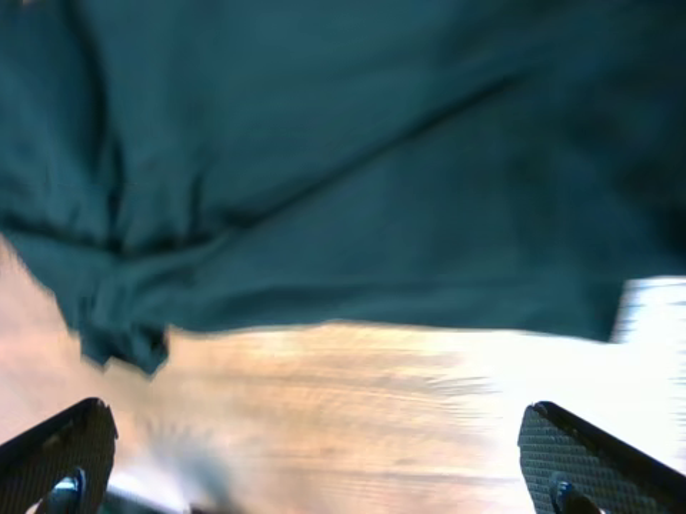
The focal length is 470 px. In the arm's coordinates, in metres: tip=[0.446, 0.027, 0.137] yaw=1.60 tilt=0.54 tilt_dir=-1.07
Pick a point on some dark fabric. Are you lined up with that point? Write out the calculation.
Dark fabric: at (439, 163)
Going straight down, the gripper lands at: (479, 154)
Gap right in the picture ~ -0.016 m
Gap up in the picture ~ -0.009 m
Picture right, in the arm's axes = (cos(yaw), sin(yaw)) = (cos(1.60), sin(1.60)) = (-0.029, 1.000)
Picture up, in the arm's axes = (-sin(yaw), cos(yaw)) = (-1.000, -0.029)
Move = gap right * picture right + gap up * picture up = -0.016 * (-0.029, 1.000) + (-0.009) * (-1.000, -0.029) = (0.009, -0.016) m
Target = tip + move = (0.446, 0.027) + (0.009, -0.016) = (0.455, 0.011) m
Length of the move = sqrt(0.009**2 + (-0.016)**2) = 0.018 m
Lined up (within 0.02 m)? 0.018 < 0.02, so yes
